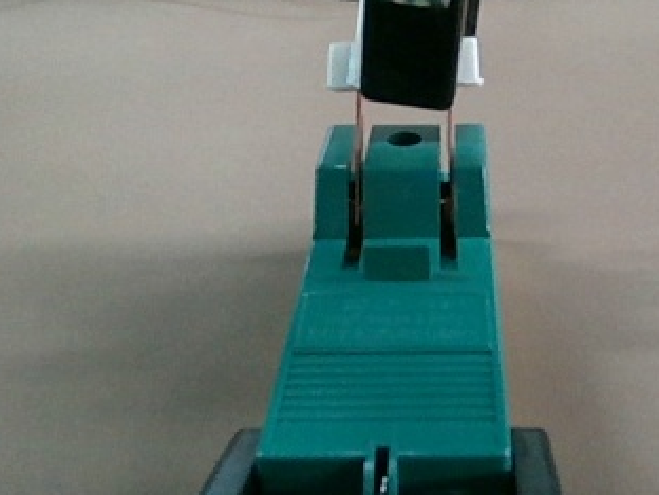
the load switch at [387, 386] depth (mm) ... 151
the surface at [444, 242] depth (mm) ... 192
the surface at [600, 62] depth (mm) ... 387
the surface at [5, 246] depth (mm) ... 289
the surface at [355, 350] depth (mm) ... 160
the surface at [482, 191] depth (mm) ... 190
